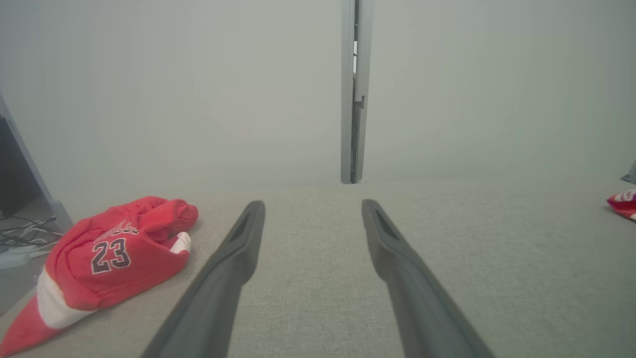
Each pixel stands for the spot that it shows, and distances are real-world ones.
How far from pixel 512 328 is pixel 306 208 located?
278mm

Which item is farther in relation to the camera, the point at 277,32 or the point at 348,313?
the point at 277,32

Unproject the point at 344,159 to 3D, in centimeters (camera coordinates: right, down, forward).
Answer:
(8.3, -4.2, 76.9)

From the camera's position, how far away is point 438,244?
29.7 cm

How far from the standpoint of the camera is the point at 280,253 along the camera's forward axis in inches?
11.66

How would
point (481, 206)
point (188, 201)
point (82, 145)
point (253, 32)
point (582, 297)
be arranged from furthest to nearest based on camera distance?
point (82, 145), point (253, 32), point (188, 201), point (481, 206), point (582, 297)

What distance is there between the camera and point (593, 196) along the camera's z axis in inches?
16.26

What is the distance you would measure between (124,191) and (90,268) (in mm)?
679

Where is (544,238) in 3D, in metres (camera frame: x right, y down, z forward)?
(0.286, 0.082, 0.300)

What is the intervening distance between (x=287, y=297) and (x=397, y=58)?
64.8 cm

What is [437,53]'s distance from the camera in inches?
25.80

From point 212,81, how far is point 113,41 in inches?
10.22

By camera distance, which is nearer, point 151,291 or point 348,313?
point 348,313

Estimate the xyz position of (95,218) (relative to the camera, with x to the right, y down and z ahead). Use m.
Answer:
(-0.302, 0.060, 0.321)

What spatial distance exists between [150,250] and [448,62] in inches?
30.57

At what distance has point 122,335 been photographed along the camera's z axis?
0.692 ft

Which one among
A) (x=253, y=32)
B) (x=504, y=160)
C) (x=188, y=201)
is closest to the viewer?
(x=188, y=201)

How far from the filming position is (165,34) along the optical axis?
1.950ft

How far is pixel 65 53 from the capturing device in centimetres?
59.1

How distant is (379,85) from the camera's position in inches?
26.97

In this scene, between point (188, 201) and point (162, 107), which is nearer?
point (188, 201)

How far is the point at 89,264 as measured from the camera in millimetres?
223

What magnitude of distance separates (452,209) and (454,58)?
498mm
